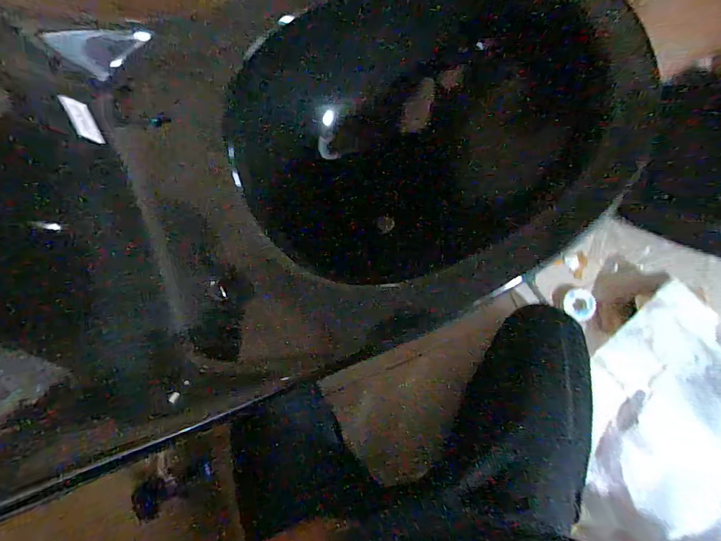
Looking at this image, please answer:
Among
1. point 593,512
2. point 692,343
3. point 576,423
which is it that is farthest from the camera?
point 593,512

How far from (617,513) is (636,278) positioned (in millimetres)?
417

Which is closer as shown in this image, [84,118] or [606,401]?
[84,118]

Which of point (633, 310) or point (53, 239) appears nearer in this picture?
point (53, 239)

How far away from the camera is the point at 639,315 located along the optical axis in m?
0.66

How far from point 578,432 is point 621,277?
278 millimetres

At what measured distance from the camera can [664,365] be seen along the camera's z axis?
691 millimetres

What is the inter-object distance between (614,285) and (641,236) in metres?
0.09

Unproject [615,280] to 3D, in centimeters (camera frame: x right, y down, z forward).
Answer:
(42.5, 1.6, 67.2)

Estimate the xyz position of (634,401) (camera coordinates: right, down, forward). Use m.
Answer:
(0.439, 0.210, 0.645)

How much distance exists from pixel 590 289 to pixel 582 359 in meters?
0.15

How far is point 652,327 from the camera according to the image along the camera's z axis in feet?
2.15

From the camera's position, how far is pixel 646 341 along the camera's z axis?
2.221 ft

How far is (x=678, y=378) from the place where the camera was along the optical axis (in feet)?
2.30

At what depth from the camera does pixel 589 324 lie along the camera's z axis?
27.28 inches

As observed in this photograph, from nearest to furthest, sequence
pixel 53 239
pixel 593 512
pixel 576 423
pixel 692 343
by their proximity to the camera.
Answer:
pixel 53 239 < pixel 576 423 < pixel 692 343 < pixel 593 512

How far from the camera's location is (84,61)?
1.073 feet

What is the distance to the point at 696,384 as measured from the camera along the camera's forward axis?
69.9 cm

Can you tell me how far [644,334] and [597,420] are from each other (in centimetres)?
19.2

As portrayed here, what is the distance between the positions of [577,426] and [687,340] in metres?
0.28

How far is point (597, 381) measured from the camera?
709 millimetres

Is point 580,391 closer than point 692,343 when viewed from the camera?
Yes

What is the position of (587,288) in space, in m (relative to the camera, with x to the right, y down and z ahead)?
(0.380, 0.030, 0.677)
